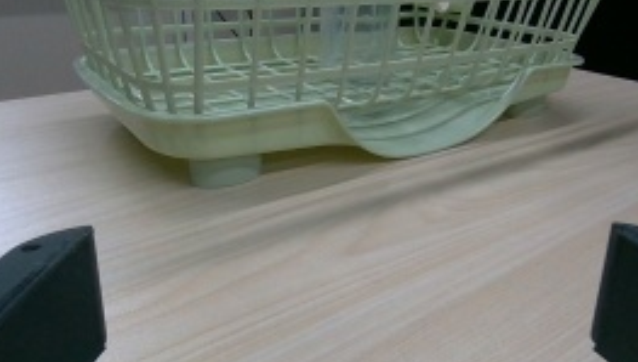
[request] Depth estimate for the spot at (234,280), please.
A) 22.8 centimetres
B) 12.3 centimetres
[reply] A
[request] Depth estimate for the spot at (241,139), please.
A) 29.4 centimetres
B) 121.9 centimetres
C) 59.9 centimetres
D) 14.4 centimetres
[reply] A
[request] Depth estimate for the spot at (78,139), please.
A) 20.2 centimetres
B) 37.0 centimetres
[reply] B
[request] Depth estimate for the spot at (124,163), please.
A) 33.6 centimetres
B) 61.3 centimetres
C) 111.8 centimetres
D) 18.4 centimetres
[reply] A
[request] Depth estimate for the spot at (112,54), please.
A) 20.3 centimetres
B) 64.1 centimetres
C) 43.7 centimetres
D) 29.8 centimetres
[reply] D
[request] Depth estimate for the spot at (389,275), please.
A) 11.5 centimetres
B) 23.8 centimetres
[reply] B
